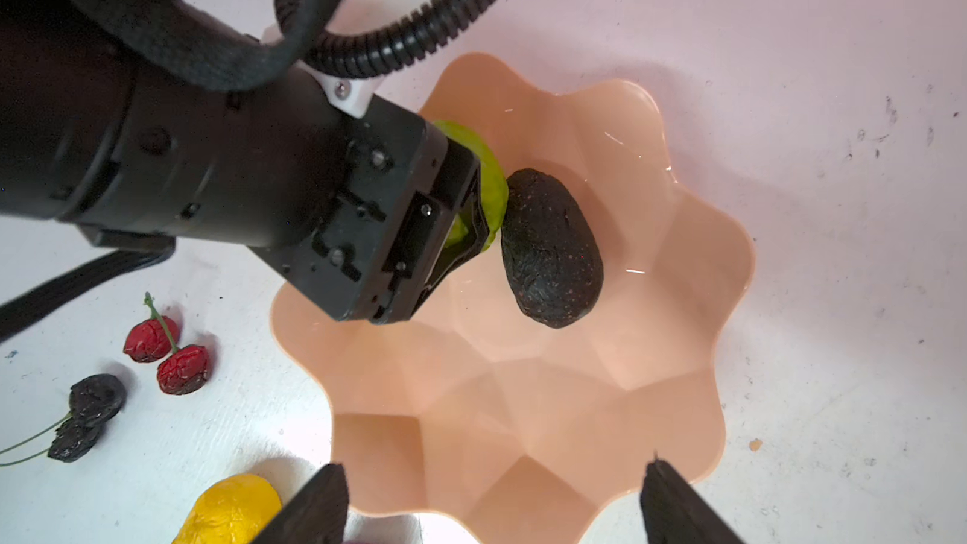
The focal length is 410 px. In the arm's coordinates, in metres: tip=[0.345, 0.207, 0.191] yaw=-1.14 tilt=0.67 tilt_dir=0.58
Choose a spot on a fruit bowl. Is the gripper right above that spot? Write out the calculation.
Fruit bowl: pixel (504, 422)
Going straight down, the gripper lands at: (524, 393)
Error right in the image ≈ -0.012 m
Error up in the image ≈ -0.015 m
Image right, in the arm's axes = (cos(yaw), sin(yaw)) = (cos(-1.14), sin(-1.14)) = (0.418, -0.909)
Image up, in the arm's axes = (-sin(yaw), cos(yaw)) = (0.909, 0.418)
Move = error right · image right + error up · image up = -0.012 · (0.418, -0.909) + (-0.015) · (0.909, 0.418) = (-0.019, 0.005) m
New position = tip + move = (0.345, 0.207) + (-0.019, 0.005) = (0.326, 0.212) m
Distance to move = √((-0.019)² + 0.005²) = 0.01965 m
Lined up (within 0.02 m)? 0.01965 < 0.02, so yes
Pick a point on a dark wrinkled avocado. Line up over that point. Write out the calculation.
Dark wrinkled avocado: pixel (552, 259)
Going straight down, the gripper lands at: (524, 393)
Error right in the image ≈ 0.018 m
Error up in the image ≈ 0.071 m
Image right, in the arm's axes = (cos(yaw), sin(yaw)) = (cos(-1.14), sin(-1.14)) = (0.418, -0.909)
Image up, in the arm's axes = (-sin(yaw), cos(yaw)) = (0.909, 0.418)
Move = error right · image right + error up · image up = 0.018 · (0.418, -0.909) + 0.071 · (0.909, 0.418) = (0.072, 0.013) m
New position = tip + move = (0.345, 0.207) + (0.072, 0.013) = (0.417, 0.220) m
Distance to move = √(0.072² + 0.013²) = 0.073 m
Lined up before the move (within 0.02 m)? 0.073 ≥ 0.02, so no
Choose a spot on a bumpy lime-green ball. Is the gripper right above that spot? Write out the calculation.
Bumpy lime-green ball: pixel (491, 178)
Going straight down, the gripper lands at: (524, 393)
Error right in the image ≈ -0.013 m
Error up in the image ≈ 0.113 m
Image right, in the arm's axes = (cos(yaw), sin(yaw)) = (cos(-1.14), sin(-1.14)) = (0.418, -0.909)
Image up, in the arm's axes = (-sin(yaw), cos(yaw)) = (0.909, 0.418)
Move = error right · image right + error up · image up = -0.013 · (0.418, -0.909) + 0.113 · (0.909, 0.418) = (0.097, 0.059) m
New position = tip + move = (0.345, 0.207) + (0.097, 0.059) = (0.442, 0.266) m
Distance to move = √(0.097² + 0.059²) = 0.114 m
Lined up (within 0.02 m)? 0.114 ≥ 0.02, so no
